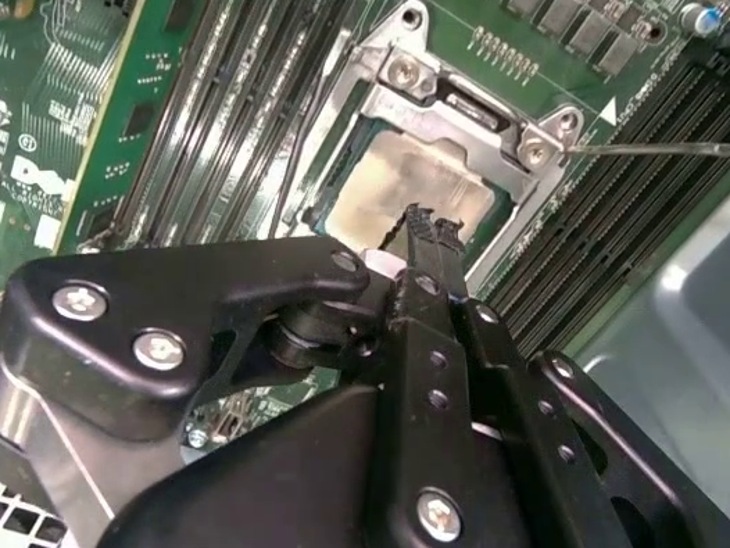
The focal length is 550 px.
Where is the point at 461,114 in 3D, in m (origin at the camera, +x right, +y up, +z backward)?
(0.028, 0.046, -0.159)

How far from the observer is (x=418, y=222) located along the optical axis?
0.158 metres

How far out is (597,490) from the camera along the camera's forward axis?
0.258 feet

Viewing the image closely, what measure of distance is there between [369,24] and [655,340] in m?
0.136

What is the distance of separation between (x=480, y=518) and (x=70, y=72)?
0.160 meters

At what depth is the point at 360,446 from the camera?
7.5 cm

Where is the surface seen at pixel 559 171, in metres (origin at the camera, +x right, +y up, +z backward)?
(0.061, 0.032, -0.171)

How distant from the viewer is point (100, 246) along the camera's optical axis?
0.560ft

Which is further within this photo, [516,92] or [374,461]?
[516,92]

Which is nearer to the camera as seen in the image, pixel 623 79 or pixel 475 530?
pixel 475 530

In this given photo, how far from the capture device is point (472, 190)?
0.168m

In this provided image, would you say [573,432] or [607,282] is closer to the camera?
[573,432]

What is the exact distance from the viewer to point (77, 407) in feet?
0.219

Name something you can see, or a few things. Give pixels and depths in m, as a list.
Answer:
- thin locking lever (698, 147): 0.165 m

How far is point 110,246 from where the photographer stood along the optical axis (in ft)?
0.579

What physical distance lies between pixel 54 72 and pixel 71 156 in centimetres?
2.5

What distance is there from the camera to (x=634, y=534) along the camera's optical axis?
9.3 centimetres

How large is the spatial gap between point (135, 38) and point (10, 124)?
2.71 inches
